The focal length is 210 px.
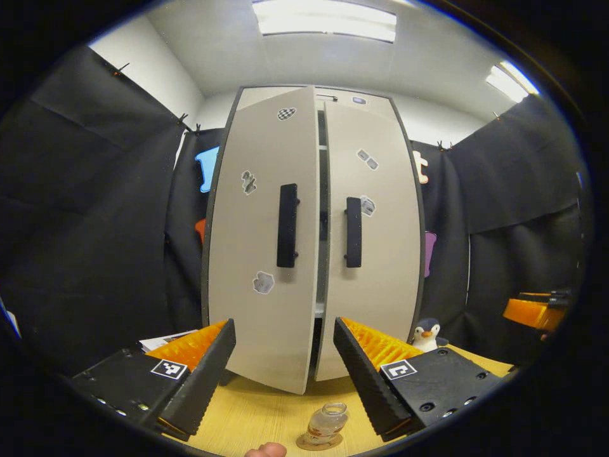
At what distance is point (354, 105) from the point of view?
1.605 ft

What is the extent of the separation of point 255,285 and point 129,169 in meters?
0.838

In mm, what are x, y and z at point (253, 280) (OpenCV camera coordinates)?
(-91, 106, 347)

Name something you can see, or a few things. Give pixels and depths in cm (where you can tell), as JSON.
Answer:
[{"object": "toy penguin", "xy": [425, 335], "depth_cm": 49.5}, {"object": "cabinet", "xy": [313, 235], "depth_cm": 32.0}, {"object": "worktop", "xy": [262, 416]}, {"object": "coaster", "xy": [319, 442]}]

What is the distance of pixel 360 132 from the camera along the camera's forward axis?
1.290ft

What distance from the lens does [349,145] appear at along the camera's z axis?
0.375 metres

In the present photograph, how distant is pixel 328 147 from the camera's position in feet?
1.180

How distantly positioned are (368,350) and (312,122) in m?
0.410

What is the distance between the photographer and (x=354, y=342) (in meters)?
0.109

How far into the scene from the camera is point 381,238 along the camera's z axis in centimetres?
37.2

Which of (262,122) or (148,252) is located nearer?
(262,122)

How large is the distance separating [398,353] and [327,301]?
24.2cm

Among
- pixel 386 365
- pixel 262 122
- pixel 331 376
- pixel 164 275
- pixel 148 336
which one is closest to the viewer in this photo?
pixel 386 365

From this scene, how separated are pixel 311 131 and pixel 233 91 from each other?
2143 mm

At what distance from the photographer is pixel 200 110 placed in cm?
163.9

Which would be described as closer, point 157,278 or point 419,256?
point 419,256

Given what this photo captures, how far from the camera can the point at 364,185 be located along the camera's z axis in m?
0.371

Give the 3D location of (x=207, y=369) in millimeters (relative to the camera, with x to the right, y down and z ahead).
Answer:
(-50, 86, 74)
